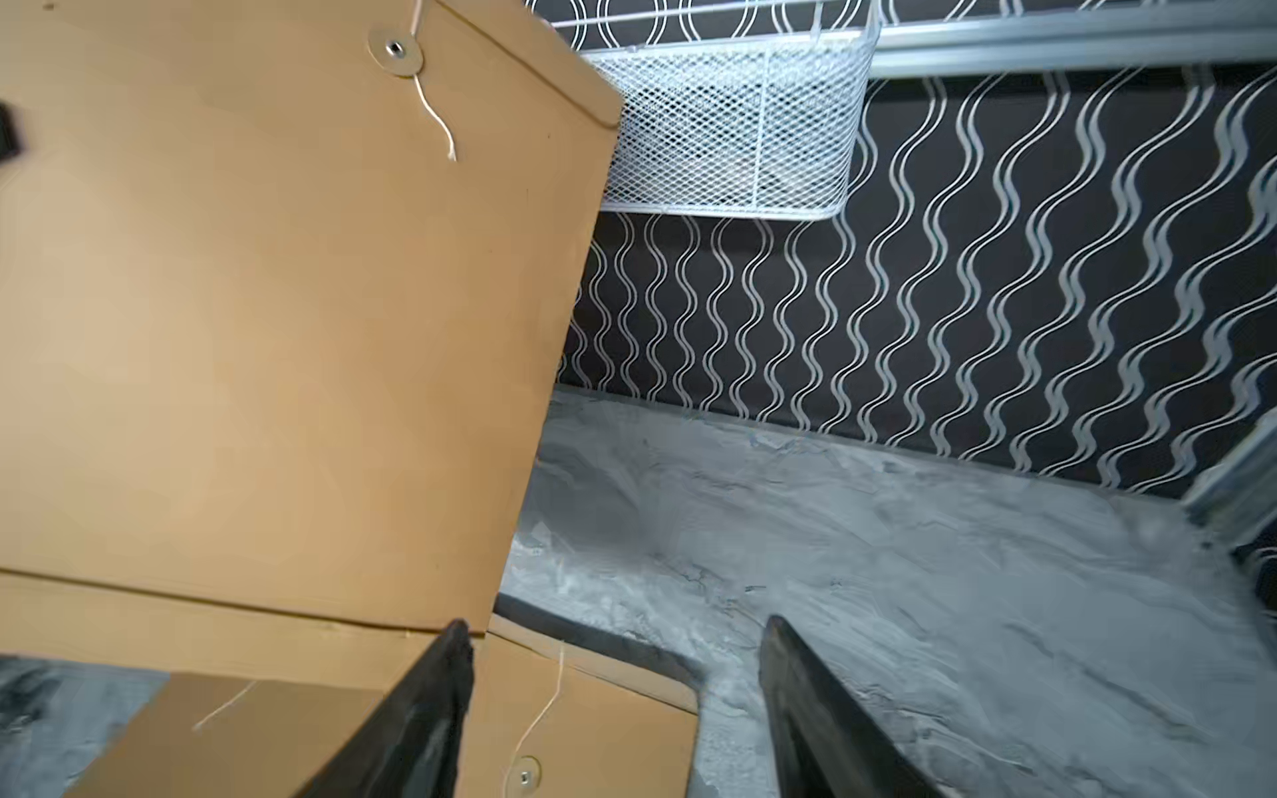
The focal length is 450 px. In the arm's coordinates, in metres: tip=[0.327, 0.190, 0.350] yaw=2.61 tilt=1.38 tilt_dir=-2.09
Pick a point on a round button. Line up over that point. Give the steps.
Round button: at (396, 47)
Spot straight below the gripper: below the picture
Error right in the picture: about -0.092 m
Error up in the picture: about 0.199 m
Picture right, in the arm's axes = (cos(yaw), sin(yaw)) = (cos(2.61), sin(2.61)) = (-0.862, 0.507)
Picture up, in the arm's axes = (-sin(yaw), cos(yaw)) = (-0.507, -0.862)
Move = error right * picture right + error up * picture up = -0.092 * (-0.862, 0.507) + 0.199 * (-0.507, -0.862) = (-0.022, -0.218) m
Goal = tip + move = (0.327, 0.190) + (-0.022, -0.218) = (0.305, -0.028) m
Distance to move = sqrt((-0.022)^2 + (-0.218)^2) = 0.219 m
Already lined up (within 0.02 m)? 0.219 >= 0.02, so no
